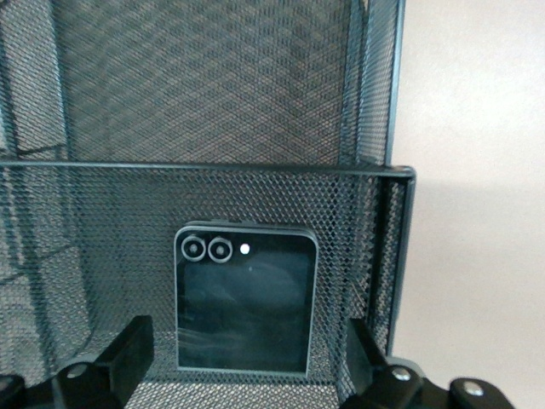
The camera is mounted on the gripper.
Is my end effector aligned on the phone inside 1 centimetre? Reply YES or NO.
NO.
